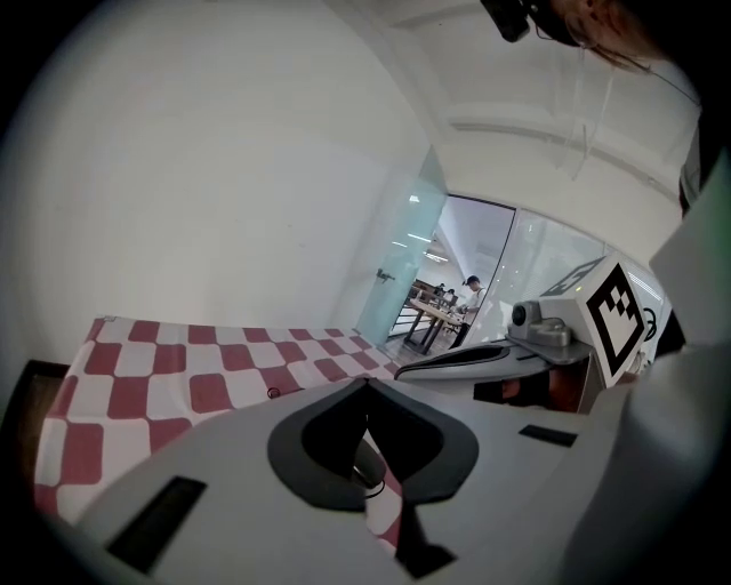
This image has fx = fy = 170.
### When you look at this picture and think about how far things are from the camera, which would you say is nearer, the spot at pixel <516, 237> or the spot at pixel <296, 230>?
the spot at pixel <296, 230>

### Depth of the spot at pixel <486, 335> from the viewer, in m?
1.67 meters

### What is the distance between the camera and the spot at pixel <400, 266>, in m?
1.84 meters

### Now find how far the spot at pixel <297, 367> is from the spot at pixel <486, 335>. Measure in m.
2.01 meters

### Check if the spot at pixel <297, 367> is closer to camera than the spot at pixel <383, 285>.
yes

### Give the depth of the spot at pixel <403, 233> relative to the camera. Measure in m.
1.65 meters

